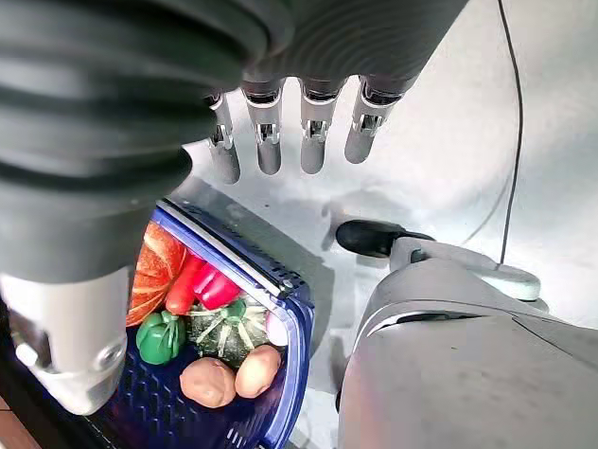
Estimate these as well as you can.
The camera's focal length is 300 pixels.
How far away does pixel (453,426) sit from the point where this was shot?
Roughly 0.087 m.
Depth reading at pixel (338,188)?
Roughly 0.611 m.
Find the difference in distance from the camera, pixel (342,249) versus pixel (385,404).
Roughly 0.498 m.
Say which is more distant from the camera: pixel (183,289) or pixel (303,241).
Pixel (303,241).
